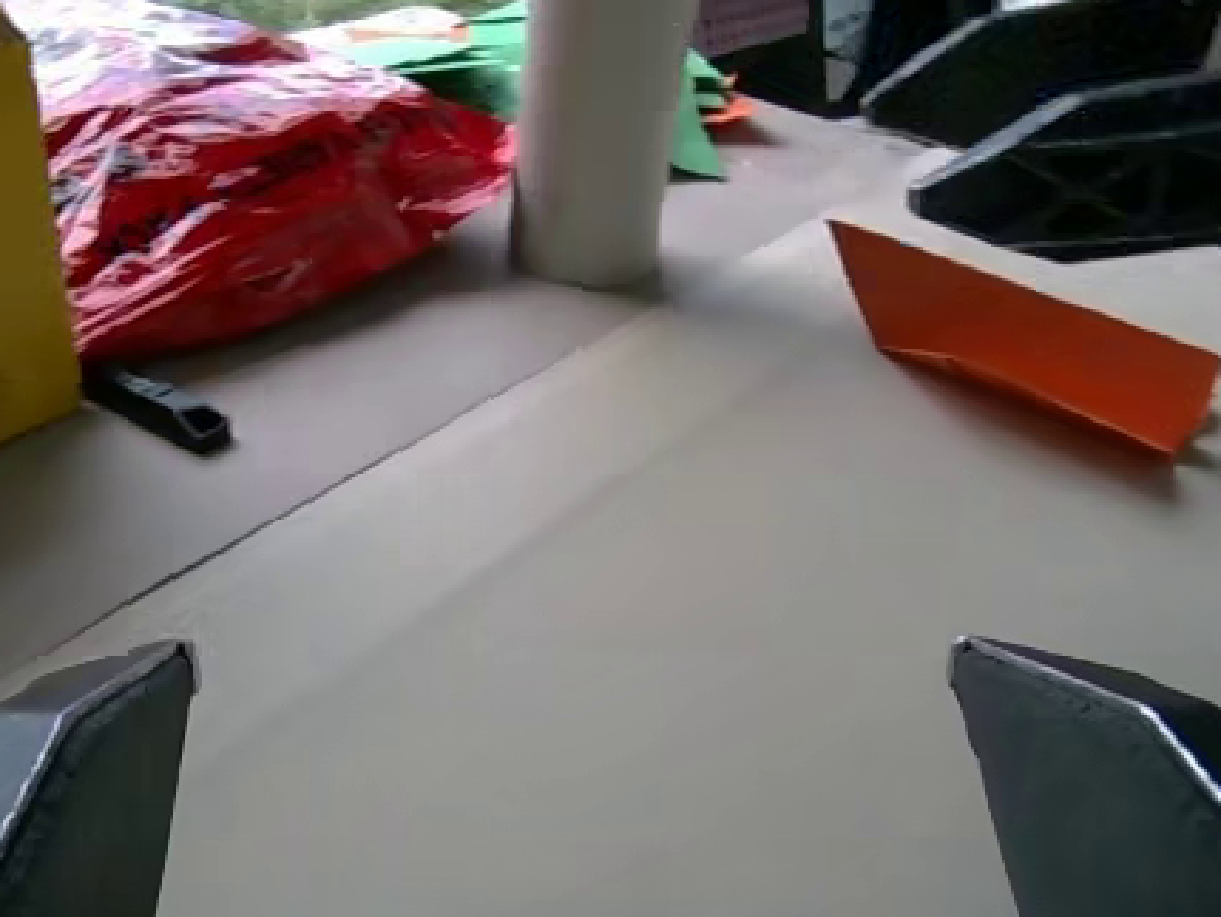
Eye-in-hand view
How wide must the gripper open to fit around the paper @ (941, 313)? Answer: ~3.3 centimeters
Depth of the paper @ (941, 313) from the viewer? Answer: ~39.1 centimeters
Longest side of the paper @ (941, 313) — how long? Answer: ~12.5 centimeters
